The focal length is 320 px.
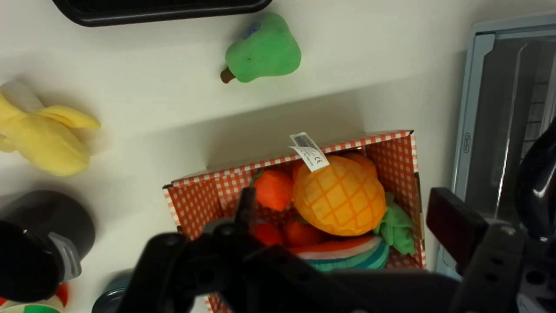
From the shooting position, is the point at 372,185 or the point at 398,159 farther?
the point at 398,159

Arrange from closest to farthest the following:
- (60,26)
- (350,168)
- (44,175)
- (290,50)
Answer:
1. (350,168)
2. (290,50)
3. (60,26)
4. (44,175)

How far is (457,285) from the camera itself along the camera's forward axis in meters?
0.083

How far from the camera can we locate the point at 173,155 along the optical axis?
41.8cm

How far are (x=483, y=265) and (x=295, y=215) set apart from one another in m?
0.354

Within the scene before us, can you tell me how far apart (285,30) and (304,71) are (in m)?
0.073

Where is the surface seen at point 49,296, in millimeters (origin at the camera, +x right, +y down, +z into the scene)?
(-270, 164, 375)

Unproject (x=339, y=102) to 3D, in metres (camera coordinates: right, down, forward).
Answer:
(0.078, -0.071, 0.414)

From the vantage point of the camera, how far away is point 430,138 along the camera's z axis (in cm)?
44.0

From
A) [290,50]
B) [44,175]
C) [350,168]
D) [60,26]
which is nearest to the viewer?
[350,168]

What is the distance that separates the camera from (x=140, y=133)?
0.405 meters

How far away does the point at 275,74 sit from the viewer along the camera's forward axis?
1.180 feet

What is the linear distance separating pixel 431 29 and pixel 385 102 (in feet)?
0.335

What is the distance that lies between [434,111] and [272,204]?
250 mm

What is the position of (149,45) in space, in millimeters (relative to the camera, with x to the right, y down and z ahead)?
(-153, -132, 375)

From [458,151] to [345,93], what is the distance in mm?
166

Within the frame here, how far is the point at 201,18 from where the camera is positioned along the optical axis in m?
0.370

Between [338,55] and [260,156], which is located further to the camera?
[260,156]

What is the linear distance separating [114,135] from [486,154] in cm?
45.3

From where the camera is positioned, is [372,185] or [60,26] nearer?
[372,185]

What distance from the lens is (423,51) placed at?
15.86 inches

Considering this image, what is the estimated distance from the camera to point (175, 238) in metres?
0.108

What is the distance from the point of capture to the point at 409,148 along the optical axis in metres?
0.340
